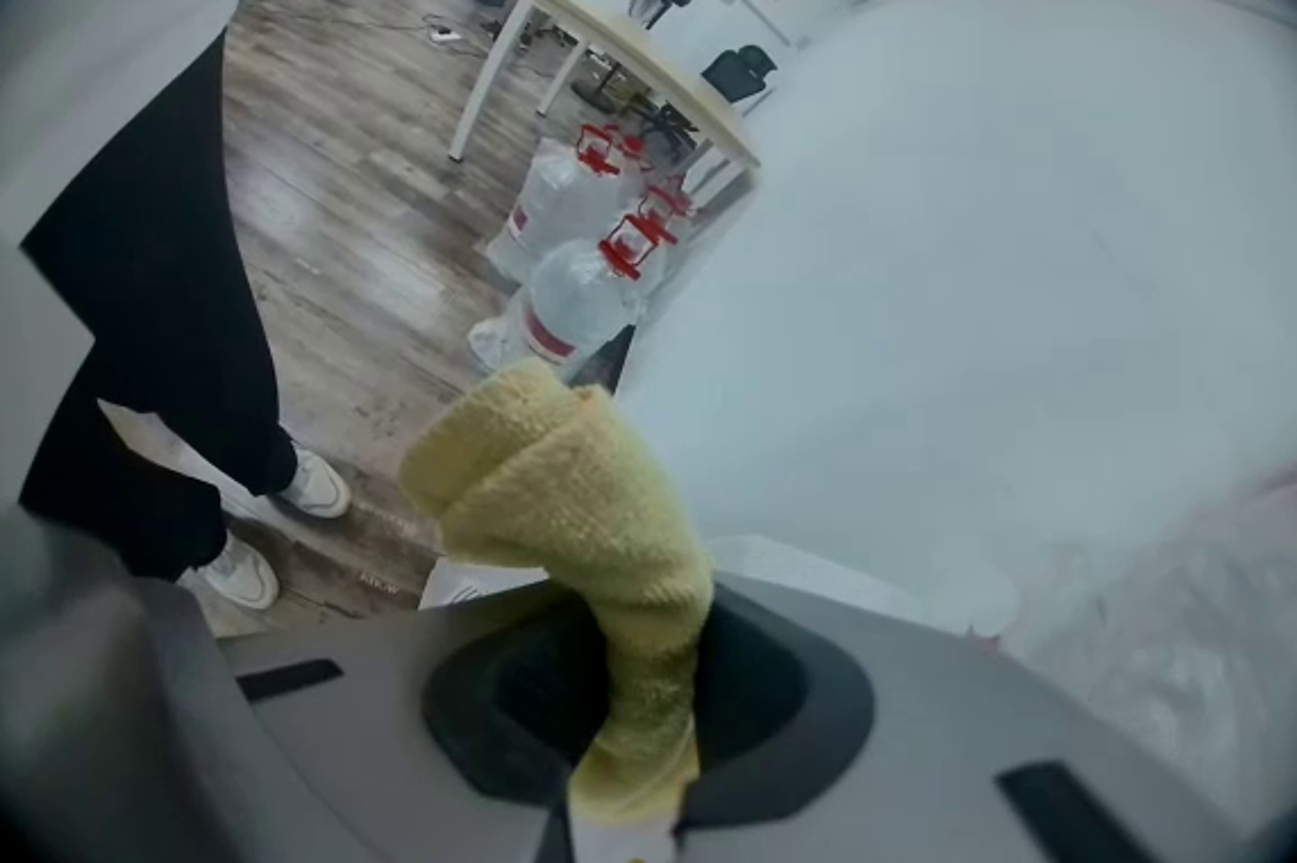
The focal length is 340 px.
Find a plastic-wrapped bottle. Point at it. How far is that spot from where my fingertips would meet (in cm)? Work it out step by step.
Where the fingertips would meet: pixel (634, 563), depth ≈ 10.7 cm
Plastic-wrapped bottle: pixel (584, 291), depth ≈ 73.0 cm
Ahead = object depth - fingertip depth = 73.0 - 10.7 = 62.3 cm
Right of the fingertips ≈ -14.8 cm
Down from the fingertips ≈ -29.4 cm
Distance = sqrt(ahead^2 + right^2 + down^2) = sqrt(62.3^2 + (-14.8)^2 + (-29.4)^2) = 70.5 cm
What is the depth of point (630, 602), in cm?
7.6
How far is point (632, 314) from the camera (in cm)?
81.7
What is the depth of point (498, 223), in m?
1.114
